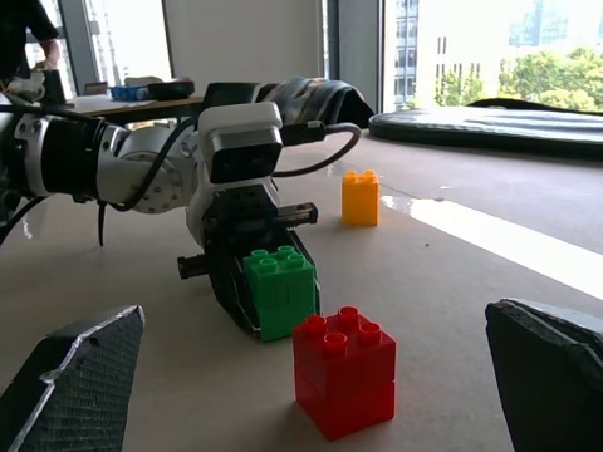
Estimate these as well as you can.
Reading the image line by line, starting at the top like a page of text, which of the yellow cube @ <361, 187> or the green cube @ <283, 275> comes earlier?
the yellow cube
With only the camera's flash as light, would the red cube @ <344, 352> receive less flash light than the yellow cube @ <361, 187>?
no
